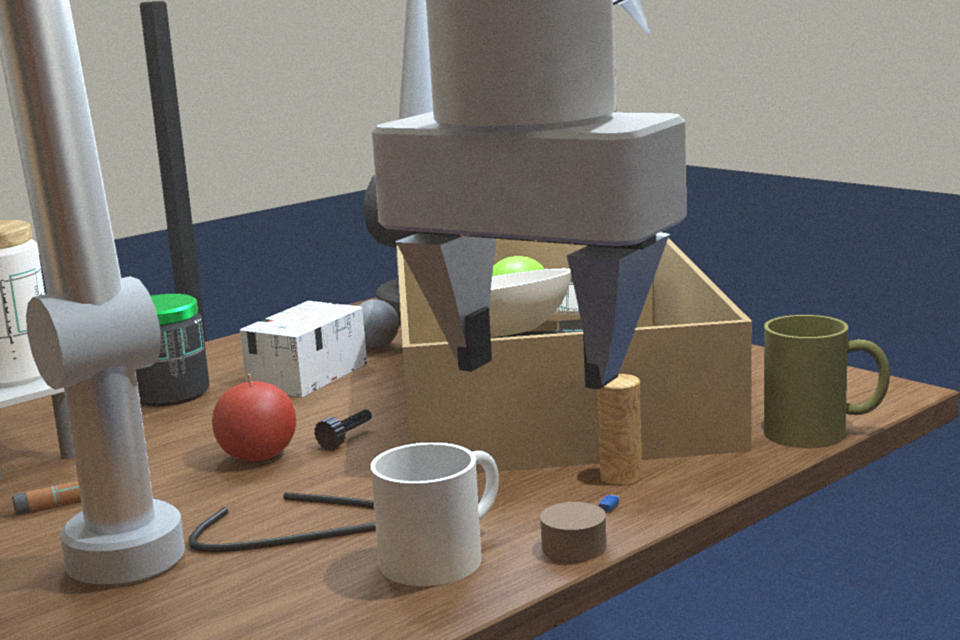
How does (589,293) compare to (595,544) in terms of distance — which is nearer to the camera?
(589,293)

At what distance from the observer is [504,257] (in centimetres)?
149.1

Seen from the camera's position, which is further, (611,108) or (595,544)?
(595,544)

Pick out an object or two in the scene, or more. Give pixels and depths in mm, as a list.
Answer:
- box [305,347]: 1354 mm
- ball [379,323]: 1481 mm

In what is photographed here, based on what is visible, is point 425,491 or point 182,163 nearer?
point 425,491

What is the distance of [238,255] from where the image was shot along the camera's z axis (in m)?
5.295

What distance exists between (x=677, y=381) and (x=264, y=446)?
0.371 metres

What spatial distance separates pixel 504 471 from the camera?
1.137m

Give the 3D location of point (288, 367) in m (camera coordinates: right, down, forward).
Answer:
(-0.200, 0.050, 1.355)

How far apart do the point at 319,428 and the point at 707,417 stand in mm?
356

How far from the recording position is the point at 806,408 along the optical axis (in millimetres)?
1139

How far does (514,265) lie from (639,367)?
0.265 metres

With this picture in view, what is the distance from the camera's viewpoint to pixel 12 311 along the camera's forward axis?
116.9 centimetres

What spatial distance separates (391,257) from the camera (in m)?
5.107

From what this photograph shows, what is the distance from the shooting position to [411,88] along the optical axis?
156.3 centimetres

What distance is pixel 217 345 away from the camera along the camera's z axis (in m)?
1.560

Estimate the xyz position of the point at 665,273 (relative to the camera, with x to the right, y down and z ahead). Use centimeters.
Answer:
(20.6, -5.2, 144.1)

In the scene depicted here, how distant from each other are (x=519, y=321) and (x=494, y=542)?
26.4cm
